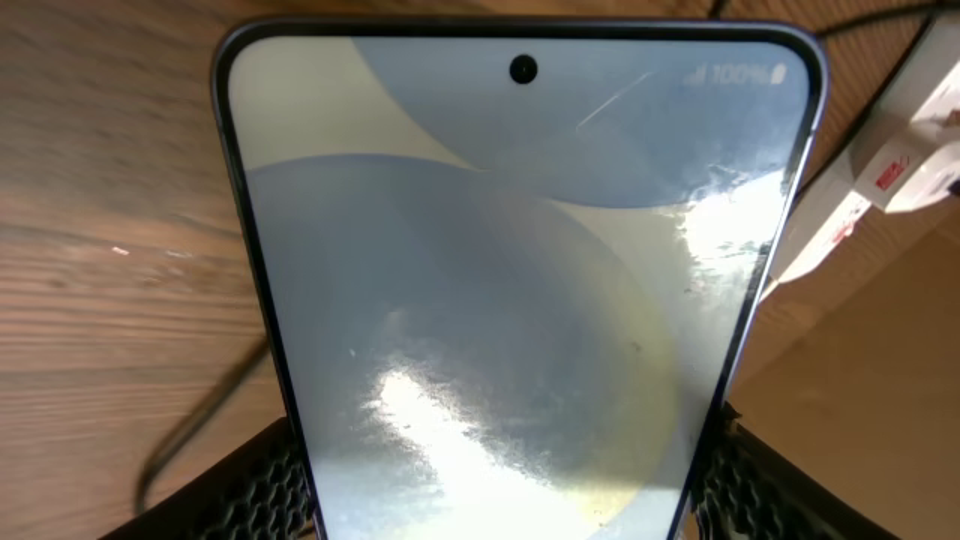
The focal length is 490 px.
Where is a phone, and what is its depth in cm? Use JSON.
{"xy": [515, 177], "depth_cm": 6.7}
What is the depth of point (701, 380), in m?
0.083
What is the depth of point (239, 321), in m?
0.188
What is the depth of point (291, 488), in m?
0.084
